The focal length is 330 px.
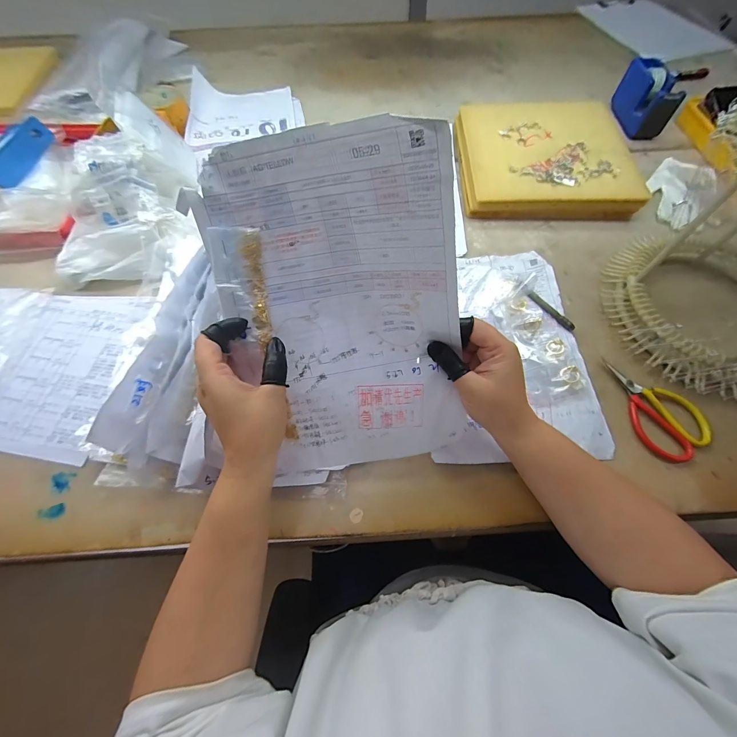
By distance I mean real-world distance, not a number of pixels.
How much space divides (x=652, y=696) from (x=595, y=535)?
110 mm

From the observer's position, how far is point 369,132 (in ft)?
0.687

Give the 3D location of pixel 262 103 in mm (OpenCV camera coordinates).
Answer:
(-219, -549, 675)

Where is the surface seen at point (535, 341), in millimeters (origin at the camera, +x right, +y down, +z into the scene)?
(210, -34, 410)

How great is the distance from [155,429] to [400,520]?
0.843ft

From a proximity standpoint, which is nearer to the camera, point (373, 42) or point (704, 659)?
point (704, 659)

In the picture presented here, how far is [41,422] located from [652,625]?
2.031 feet

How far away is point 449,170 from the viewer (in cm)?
20.6

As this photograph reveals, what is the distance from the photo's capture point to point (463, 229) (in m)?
0.502

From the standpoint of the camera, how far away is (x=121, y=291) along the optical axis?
0.484 m

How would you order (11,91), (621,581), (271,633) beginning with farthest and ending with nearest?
(11,91) → (271,633) → (621,581)

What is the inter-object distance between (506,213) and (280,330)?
1.369 ft

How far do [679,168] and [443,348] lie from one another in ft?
1.908

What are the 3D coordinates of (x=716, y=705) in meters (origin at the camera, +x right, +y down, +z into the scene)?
(0.205, 0.199, 0.192)

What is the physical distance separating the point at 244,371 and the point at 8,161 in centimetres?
56.3

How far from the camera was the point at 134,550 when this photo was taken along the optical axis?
32.0 cm

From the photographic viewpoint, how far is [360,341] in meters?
0.310

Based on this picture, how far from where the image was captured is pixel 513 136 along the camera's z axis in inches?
21.56

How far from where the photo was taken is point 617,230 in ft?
1.650

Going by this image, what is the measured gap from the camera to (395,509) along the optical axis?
1.096 ft

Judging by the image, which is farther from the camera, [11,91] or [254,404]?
[11,91]

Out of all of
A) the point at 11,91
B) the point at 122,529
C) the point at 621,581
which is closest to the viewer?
the point at 621,581

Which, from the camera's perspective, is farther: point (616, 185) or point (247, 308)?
point (616, 185)
